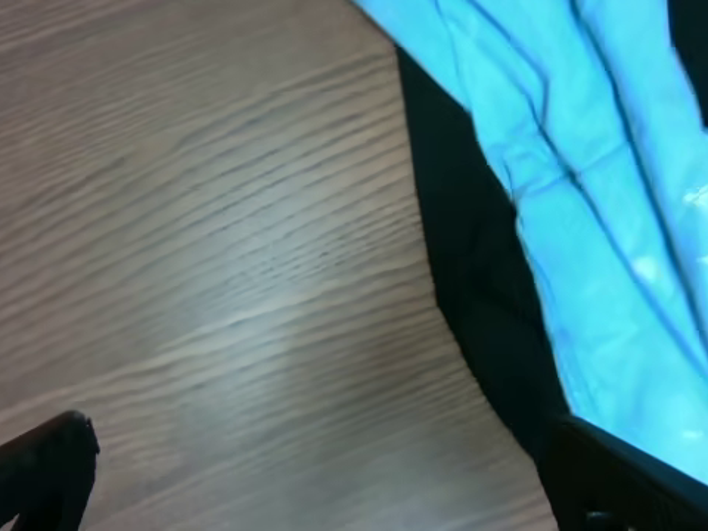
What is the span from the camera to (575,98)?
0.925 feet

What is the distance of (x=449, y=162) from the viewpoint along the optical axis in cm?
29.5

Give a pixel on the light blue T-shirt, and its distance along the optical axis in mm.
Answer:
(617, 192), 279 mm

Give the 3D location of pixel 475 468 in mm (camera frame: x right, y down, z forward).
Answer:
(73, 122, 294)

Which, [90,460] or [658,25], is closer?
[90,460]

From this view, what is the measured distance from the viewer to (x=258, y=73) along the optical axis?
0.29 metres

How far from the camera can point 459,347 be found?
0.29 metres

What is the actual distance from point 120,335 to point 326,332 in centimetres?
12.9

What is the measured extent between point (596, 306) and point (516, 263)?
0.05m

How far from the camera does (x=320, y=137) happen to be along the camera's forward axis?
293mm

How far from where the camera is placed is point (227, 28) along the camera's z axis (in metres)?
0.29

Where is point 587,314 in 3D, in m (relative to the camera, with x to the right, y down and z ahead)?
(0.135, 0.029, 0.288)

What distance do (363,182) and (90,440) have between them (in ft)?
0.74

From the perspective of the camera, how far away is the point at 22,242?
285mm

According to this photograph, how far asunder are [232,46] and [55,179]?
139 mm

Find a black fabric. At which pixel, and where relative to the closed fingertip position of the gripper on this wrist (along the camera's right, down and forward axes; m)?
[477, 309], offset (0.080, -0.009, 0.196)

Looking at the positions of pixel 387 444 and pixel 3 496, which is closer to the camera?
pixel 3 496

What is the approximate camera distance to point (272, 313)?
0.954ft
